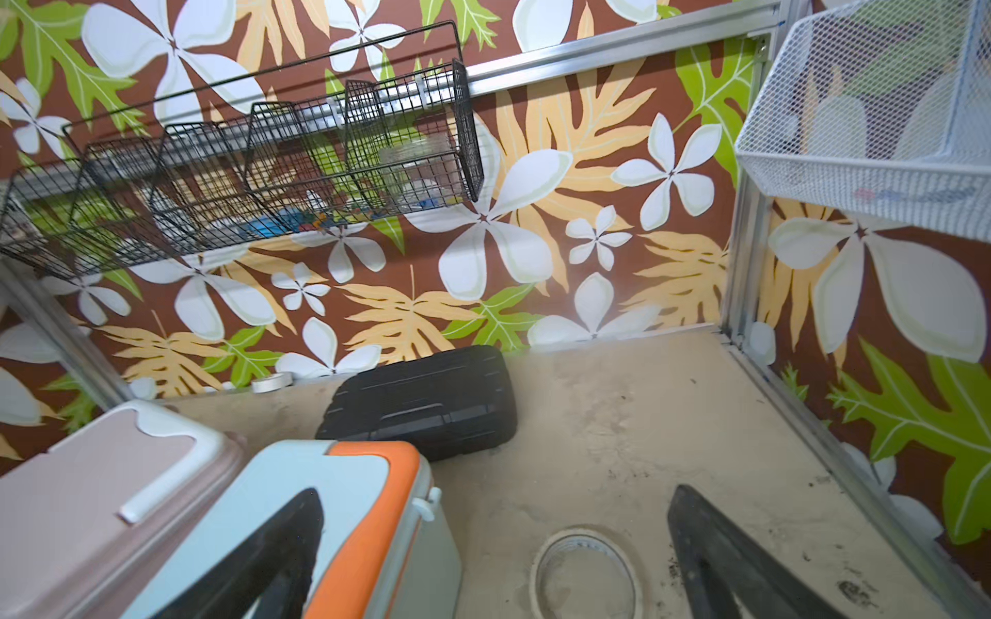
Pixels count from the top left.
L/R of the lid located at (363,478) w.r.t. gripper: left
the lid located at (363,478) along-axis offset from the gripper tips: 11 centimeters
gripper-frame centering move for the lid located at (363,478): 9 centimeters left and 12 centimeters down
